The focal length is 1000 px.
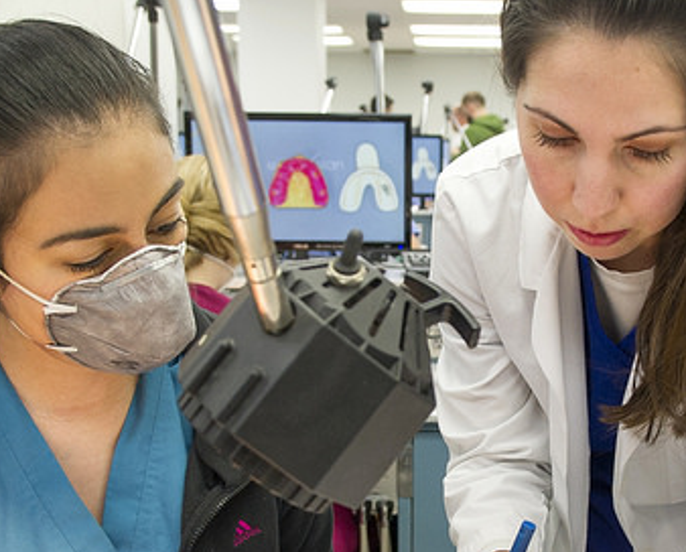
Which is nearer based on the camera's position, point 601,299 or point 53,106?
point 53,106

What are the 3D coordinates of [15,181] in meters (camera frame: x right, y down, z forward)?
(-0.29, -0.08, 0.90)

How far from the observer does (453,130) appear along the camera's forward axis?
991 cm

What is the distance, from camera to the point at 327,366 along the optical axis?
0.43m

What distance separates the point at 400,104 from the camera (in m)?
15.4

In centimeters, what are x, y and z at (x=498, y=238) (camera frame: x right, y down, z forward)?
(17, -4, 111)

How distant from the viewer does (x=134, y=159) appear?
0.91 m

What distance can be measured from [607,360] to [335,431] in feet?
2.39

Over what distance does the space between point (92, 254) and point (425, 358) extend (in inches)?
20.2

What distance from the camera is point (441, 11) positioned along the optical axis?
36.4 feet

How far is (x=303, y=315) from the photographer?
43cm

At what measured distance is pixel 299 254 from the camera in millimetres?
2902

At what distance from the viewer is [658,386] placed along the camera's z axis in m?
0.96

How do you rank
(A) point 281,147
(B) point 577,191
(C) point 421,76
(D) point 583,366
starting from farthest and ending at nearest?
(C) point 421,76 → (A) point 281,147 → (D) point 583,366 → (B) point 577,191

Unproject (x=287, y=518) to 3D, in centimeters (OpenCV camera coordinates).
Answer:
(-6, 26, 103)

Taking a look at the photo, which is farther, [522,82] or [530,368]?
[530,368]

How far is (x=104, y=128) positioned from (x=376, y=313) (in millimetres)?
536

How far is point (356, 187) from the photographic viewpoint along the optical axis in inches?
116

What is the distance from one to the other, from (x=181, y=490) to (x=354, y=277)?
586 mm

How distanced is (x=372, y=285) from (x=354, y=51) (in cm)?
1489

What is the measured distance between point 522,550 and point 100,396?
450 mm

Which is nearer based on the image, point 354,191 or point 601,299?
point 601,299

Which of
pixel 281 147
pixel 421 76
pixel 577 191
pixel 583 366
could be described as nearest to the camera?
pixel 577 191
